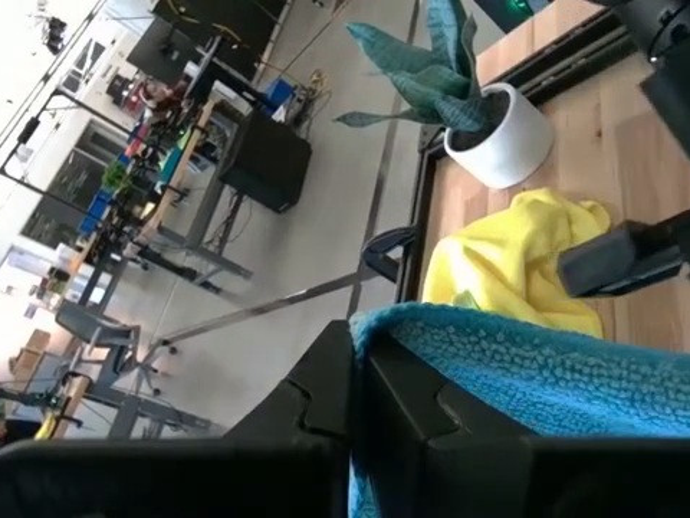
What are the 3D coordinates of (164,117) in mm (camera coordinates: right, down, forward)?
(-1525, -1196, 3838)

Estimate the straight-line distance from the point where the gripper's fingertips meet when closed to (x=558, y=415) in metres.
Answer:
0.05

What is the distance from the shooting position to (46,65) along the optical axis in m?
4.20

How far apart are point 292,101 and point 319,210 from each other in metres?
1.75

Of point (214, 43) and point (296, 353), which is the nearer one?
point (296, 353)

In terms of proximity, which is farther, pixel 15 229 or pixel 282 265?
pixel 15 229

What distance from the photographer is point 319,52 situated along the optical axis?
4703mm

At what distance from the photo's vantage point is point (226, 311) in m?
3.63

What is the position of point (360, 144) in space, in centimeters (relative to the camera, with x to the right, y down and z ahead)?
(9.5, -75.6, 310.4)

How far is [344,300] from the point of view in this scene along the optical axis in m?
2.41

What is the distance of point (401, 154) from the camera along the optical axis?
2.62 metres

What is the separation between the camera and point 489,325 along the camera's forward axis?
0.331ft

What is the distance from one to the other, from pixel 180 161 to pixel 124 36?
213.2 cm

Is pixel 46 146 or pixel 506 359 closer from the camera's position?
pixel 506 359

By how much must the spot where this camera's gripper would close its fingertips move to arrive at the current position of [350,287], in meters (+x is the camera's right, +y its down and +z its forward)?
(0.019, 0.125, 2.311)

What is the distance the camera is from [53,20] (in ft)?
14.05

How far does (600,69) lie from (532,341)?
0.55 metres

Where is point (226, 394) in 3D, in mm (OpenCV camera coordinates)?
(-773, 883, 2971)

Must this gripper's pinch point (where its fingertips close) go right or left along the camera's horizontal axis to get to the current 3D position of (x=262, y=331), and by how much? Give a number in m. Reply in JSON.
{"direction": "left", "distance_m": 0.541}

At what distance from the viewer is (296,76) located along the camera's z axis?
15.998 ft

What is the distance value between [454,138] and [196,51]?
14.078ft

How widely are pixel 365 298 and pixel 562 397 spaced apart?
216.0 centimetres

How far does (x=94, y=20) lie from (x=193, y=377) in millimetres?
3604

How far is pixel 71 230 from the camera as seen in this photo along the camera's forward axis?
13.484 ft

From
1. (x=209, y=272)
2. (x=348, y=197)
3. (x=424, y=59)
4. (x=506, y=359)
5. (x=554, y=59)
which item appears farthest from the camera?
(x=209, y=272)

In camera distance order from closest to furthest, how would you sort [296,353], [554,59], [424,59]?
[424,59] → [554,59] → [296,353]

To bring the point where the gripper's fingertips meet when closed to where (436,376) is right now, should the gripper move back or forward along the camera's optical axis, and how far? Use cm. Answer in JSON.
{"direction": "back", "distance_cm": 3.3}
